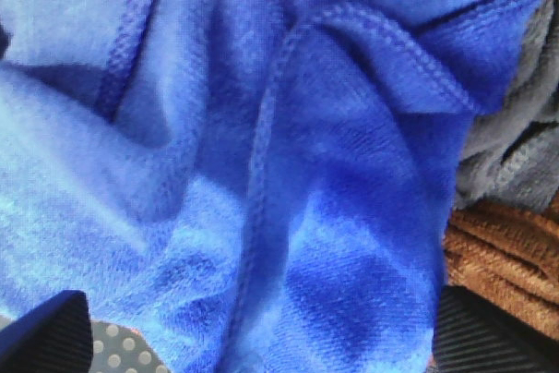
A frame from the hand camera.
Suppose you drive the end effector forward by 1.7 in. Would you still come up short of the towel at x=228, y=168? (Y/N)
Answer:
N
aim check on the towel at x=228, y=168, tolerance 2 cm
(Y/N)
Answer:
N
